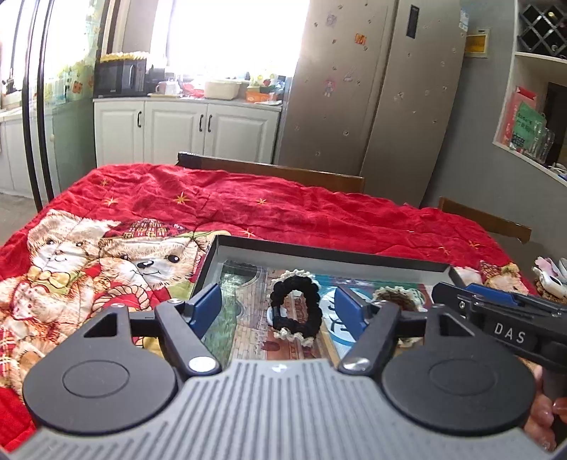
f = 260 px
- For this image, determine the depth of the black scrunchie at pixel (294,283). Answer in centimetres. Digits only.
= 24.1
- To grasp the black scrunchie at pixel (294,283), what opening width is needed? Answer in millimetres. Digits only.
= 43
